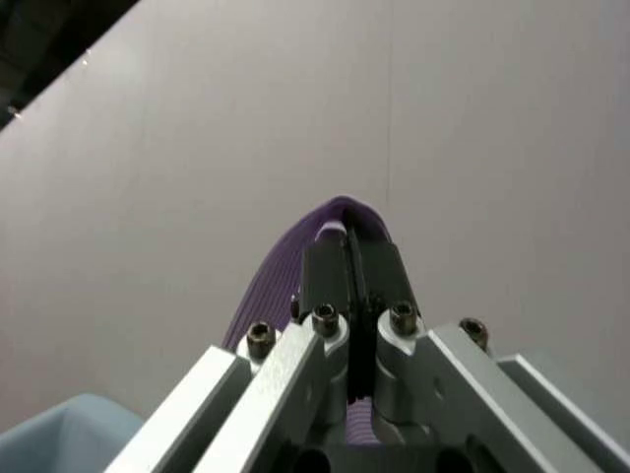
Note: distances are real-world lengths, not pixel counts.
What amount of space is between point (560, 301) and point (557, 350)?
0.055 meters

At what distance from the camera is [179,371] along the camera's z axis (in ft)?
2.775

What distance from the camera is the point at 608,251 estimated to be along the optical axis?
1.483ft

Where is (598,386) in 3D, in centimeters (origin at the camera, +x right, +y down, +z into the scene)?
(39.1, 15.2, 43.1)

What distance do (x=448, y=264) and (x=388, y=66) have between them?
1.104 feet

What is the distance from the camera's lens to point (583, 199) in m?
0.479

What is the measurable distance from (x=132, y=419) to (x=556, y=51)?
1.247 meters

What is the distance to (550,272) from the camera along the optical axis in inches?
19.15

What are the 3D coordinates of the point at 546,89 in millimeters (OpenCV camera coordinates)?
(389, -185, 522)

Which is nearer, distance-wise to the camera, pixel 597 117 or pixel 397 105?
pixel 597 117

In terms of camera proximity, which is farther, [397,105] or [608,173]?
[397,105]

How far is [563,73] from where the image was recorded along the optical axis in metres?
0.511

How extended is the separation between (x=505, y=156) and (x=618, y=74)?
163 mm

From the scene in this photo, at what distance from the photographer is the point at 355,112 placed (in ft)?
2.317

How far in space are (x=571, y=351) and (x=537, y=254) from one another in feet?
0.372

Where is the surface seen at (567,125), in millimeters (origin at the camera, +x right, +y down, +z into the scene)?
(405, -134, 500)

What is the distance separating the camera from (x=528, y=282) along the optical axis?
50.0cm

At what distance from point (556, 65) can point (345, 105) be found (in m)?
0.383

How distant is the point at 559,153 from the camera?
1.657 feet

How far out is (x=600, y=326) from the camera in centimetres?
44.2

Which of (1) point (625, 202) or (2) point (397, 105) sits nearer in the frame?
(1) point (625, 202)
